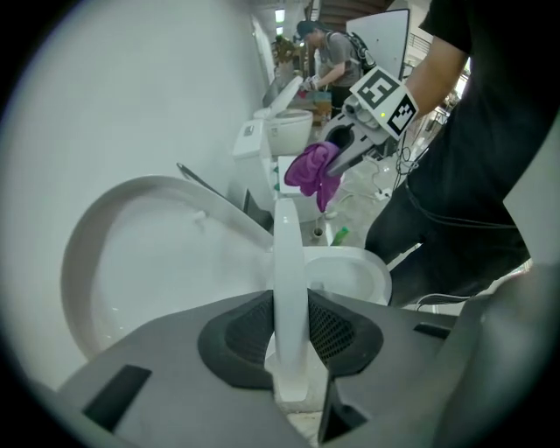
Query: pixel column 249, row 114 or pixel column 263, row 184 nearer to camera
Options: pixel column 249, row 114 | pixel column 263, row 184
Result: pixel column 263, row 184
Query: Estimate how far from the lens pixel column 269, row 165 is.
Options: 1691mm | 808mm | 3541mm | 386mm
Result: 808mm
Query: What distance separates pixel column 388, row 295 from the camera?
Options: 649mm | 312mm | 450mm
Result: 450mm
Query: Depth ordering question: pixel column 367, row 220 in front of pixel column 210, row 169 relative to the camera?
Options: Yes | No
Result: No
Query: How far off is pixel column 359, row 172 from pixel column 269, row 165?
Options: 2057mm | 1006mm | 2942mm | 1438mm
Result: 1006mm
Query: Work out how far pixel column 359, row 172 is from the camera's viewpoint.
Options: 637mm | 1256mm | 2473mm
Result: 1256mm
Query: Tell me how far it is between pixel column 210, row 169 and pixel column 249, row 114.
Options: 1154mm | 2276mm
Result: 1154mm
